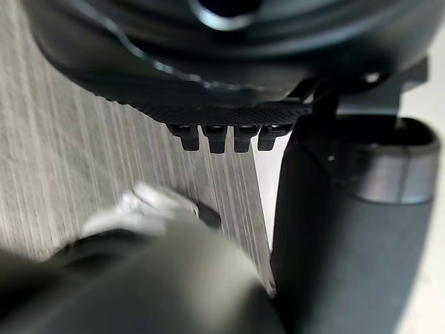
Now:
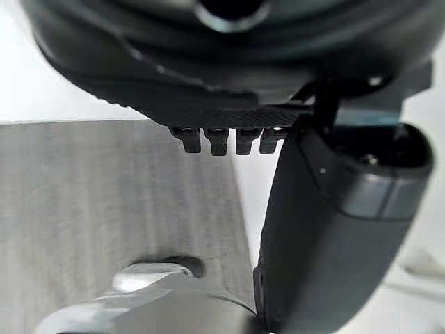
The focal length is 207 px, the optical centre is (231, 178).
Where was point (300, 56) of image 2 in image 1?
on the gripper
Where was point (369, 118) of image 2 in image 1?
moved
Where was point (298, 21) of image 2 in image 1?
on the gripper
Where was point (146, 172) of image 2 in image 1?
hidden
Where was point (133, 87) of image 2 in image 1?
on the gripper
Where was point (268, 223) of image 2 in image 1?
on the gripper
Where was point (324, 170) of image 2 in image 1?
on the gripper
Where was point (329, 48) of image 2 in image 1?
on the gripper
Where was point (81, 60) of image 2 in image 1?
on the gripper
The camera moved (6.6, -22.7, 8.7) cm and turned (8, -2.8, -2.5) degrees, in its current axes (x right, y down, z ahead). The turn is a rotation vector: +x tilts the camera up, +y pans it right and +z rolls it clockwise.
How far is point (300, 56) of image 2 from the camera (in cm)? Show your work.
Same point in image 1: it moves with the camera, so can't triangulate
Depth ~ 4.3 cm
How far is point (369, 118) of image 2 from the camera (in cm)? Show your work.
Same point in image 1: it moved, so can't triangulate
Depth ~ 4.8 cm
